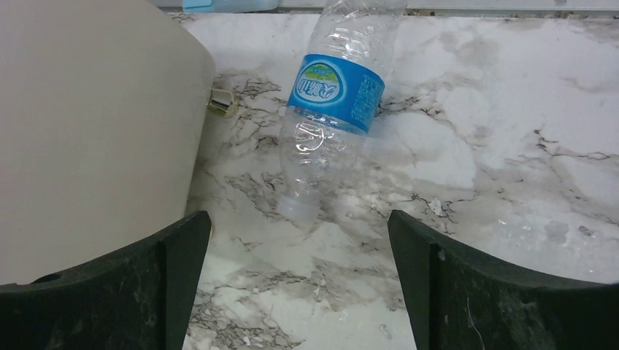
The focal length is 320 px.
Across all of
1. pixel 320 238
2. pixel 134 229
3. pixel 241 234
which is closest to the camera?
pixel 134 229

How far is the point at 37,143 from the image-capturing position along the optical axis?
143 millimetres

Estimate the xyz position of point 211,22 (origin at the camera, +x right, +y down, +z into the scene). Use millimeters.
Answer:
(-106, -162, 330)

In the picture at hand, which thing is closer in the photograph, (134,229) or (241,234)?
(134,229)

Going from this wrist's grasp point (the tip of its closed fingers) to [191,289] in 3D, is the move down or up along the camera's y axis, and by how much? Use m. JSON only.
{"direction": "down", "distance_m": 0.027}

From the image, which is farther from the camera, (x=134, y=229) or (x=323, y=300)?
(x=323, y=300)

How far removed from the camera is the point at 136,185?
198 millimetres

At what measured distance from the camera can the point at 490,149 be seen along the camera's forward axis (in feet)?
0.735

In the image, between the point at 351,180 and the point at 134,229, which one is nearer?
the point at 134,229

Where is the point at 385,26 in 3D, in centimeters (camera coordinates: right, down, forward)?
(5.1, -10.6, 22.0)

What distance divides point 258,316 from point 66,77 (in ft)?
0.760

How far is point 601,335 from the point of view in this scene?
45mm

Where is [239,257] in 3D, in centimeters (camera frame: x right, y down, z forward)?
(-6.8, 7.5, 29.7)

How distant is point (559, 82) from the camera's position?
0.211m

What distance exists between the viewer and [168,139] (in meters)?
0.216

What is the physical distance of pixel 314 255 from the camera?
269 mm

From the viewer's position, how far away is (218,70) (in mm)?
322

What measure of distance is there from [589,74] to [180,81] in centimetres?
27.1

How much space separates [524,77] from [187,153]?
0.251 m

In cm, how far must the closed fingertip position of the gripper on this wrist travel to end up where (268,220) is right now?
14.4

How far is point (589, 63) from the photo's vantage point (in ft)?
0.674

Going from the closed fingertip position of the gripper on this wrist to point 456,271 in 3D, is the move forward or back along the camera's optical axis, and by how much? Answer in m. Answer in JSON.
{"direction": "back", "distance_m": 0.068}

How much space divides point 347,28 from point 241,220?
188 mm

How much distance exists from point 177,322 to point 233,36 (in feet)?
0.934

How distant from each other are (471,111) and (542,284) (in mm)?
197

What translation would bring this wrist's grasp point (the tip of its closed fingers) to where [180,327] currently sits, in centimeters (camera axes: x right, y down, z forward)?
(-4.2, 3.7, -3.3)

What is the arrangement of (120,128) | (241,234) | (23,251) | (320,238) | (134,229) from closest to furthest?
(23,251)
(120,128)
(134,229)
(320,238)
(241,234)
